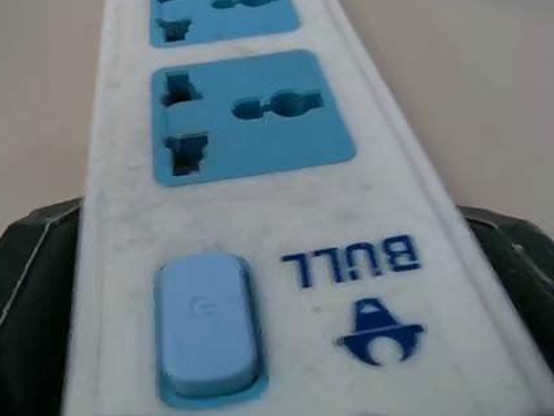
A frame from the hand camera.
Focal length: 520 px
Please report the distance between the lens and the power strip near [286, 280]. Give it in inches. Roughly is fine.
around 3 in
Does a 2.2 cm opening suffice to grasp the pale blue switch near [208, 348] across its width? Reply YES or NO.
YES
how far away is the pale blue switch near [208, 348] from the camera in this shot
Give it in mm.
around 62 mm
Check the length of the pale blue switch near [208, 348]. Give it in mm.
around 17 mm
